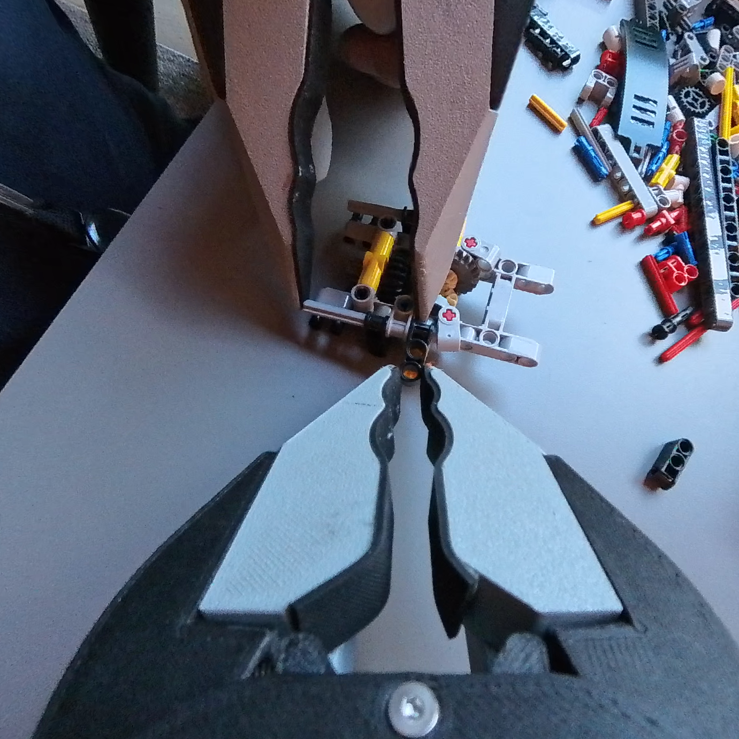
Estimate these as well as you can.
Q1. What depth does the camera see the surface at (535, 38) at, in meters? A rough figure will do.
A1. The surface at (535, 38) sits about 0.24 m away.

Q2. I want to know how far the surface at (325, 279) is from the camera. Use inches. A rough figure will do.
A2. 7 in, roughly.

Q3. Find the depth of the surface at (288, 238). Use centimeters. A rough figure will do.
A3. Estimated at 15 cm.

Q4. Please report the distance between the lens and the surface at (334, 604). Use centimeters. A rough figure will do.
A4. The camera is 6 cm from the surface at (334, 604).

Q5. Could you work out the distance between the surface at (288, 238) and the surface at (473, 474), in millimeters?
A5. Looks like 102 mm.

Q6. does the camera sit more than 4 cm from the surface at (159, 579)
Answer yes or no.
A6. Yes.

